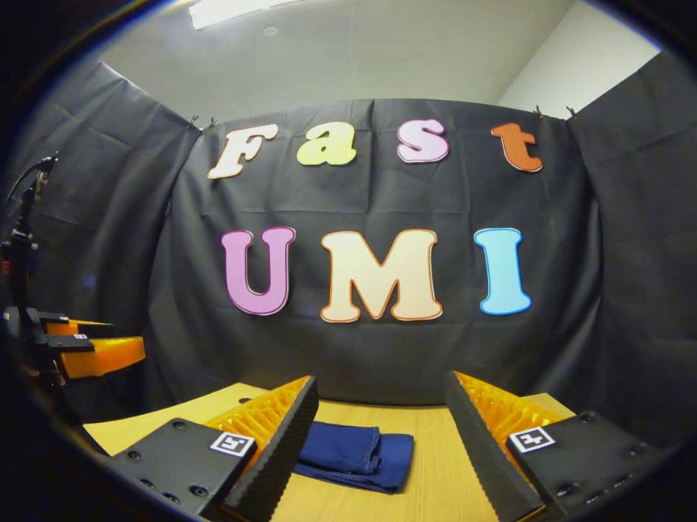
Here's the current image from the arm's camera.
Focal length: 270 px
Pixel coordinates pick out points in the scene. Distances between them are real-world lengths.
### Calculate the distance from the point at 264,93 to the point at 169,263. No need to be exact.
Roughly 164 cm.

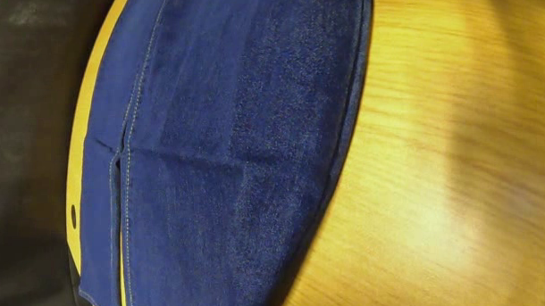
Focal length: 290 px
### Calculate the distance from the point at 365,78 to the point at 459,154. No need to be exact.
Roughly 5 cm.

